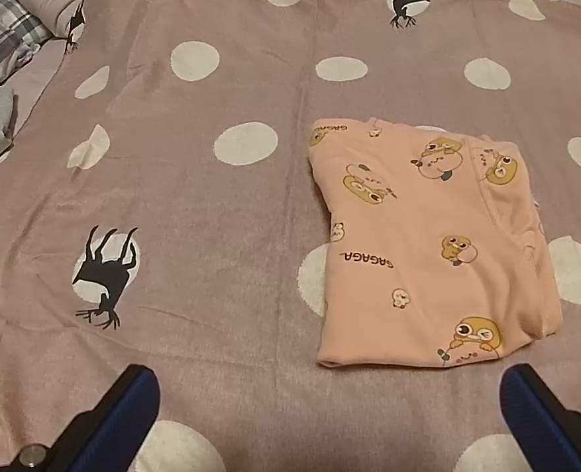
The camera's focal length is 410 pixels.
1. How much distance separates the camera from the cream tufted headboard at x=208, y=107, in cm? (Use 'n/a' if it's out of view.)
n/a
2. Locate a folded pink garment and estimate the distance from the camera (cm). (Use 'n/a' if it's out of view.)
x=432, y=243, 27.9 centimetres
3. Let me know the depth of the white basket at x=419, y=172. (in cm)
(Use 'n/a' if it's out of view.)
n/a
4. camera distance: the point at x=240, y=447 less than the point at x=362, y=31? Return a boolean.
True
